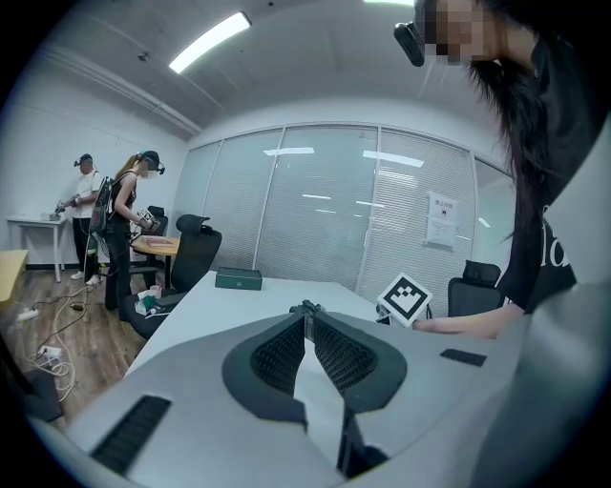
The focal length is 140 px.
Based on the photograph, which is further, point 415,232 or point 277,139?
point 277,139

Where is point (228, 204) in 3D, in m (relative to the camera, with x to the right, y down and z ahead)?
(-0.965, -0.483, 1.642)

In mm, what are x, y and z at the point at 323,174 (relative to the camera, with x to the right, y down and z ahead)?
(167, -670, 1330)

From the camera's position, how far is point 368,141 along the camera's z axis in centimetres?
121.1

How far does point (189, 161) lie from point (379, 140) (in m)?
2.97

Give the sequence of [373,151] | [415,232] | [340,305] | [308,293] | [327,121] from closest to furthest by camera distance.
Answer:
[340,305], [308,293], [415,232], [373,151], [327,121]

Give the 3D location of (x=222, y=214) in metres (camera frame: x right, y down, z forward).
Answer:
(-1.052, -0.357, 1.661)

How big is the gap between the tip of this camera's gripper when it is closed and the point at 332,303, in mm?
708

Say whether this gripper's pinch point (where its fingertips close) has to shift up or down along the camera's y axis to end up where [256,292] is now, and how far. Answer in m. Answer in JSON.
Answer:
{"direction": "down", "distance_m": 0.201}

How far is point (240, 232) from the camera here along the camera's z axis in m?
1.57

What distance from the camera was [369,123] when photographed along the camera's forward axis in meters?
1.18

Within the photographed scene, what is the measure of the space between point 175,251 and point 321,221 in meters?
1.37

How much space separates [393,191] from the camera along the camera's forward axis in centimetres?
114.7

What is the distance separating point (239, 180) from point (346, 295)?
67.71 inches

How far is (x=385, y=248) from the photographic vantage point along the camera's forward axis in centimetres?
116.5

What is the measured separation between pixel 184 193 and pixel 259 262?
1.91 m

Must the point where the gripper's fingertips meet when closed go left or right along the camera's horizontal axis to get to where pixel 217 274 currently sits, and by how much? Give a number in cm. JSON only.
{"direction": "left", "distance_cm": 44.6}

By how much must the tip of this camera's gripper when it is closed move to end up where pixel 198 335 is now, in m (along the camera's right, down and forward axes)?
(-0.313, 0.210, 0.198)

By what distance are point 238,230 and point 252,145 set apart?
111.4 centimetres

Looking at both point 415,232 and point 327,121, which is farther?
point 327,121

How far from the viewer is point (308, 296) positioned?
78.5 centimetres

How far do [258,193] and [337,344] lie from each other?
5.484ft

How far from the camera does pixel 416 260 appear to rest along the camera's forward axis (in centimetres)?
108.1

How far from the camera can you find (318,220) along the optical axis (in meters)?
1.33

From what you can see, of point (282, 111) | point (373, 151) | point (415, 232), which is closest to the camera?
point (415, 232)

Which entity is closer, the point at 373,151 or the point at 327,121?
the point at 373,151

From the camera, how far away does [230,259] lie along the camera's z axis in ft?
5.26
